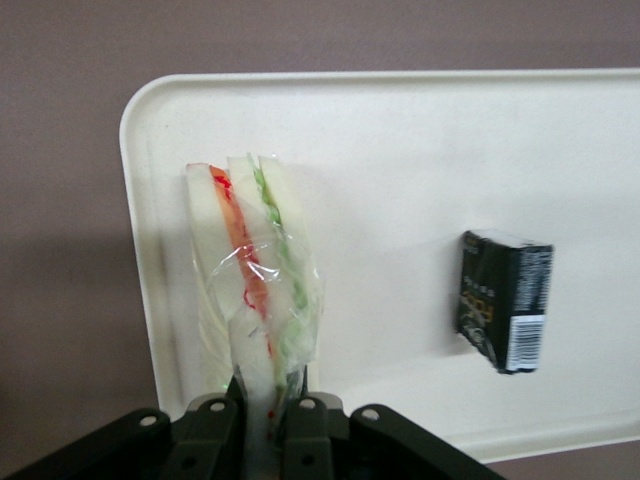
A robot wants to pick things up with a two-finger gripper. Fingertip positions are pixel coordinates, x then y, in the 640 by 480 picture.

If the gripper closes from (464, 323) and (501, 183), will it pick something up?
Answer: No

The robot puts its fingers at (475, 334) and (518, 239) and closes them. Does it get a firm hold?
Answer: No

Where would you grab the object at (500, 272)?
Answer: [[472, 358], [512, 224]]

